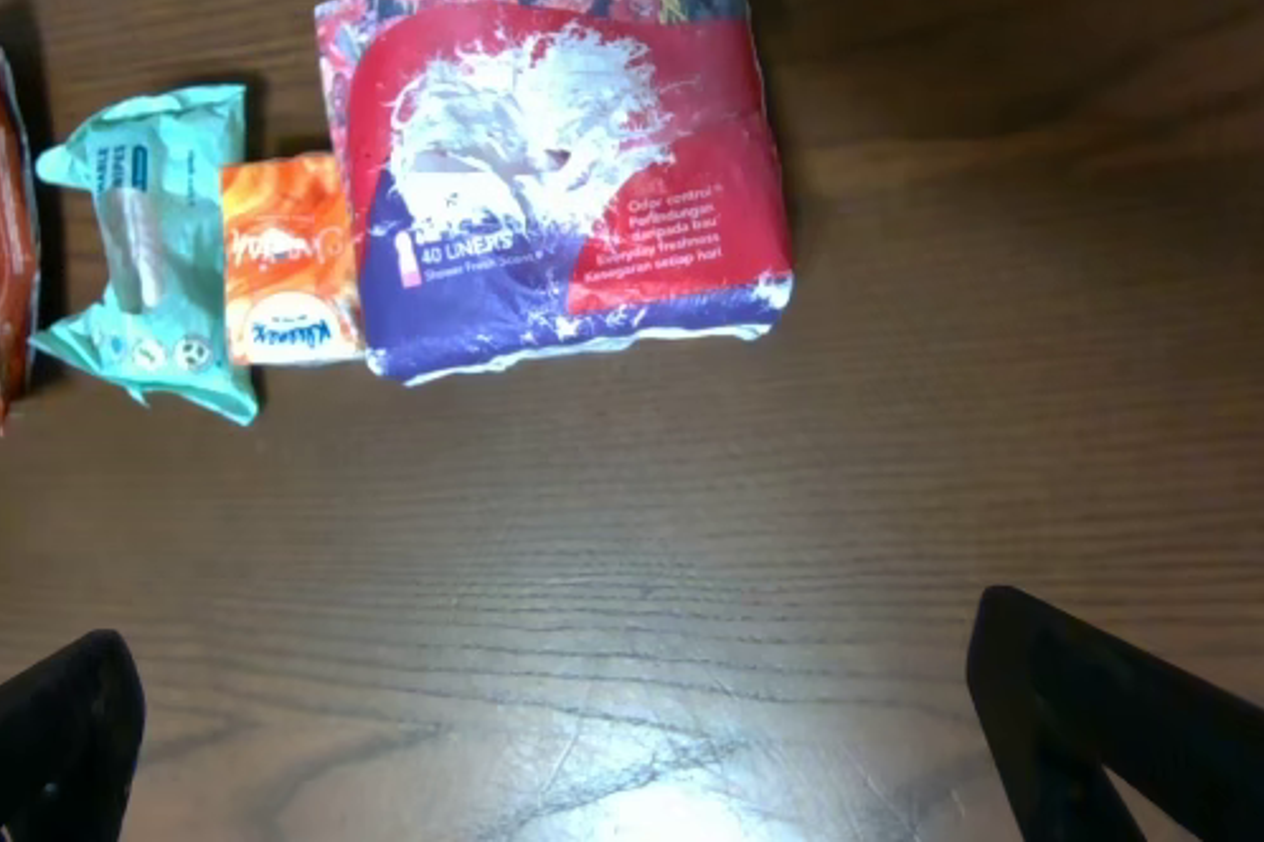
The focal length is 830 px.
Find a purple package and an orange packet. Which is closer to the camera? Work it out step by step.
Purple package: at (552, 135), depth ≈ 23.1 cm
Orange packet: at (288, 219), depth ≈ 28.6 cm
Comparison: 23.1 < 28.6
Answer: purple package
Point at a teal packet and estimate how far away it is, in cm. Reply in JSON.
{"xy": [145, 155], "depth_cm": 29.4}
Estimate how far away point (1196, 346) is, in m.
0.243
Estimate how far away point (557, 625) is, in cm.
29.5
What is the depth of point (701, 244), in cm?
22.5
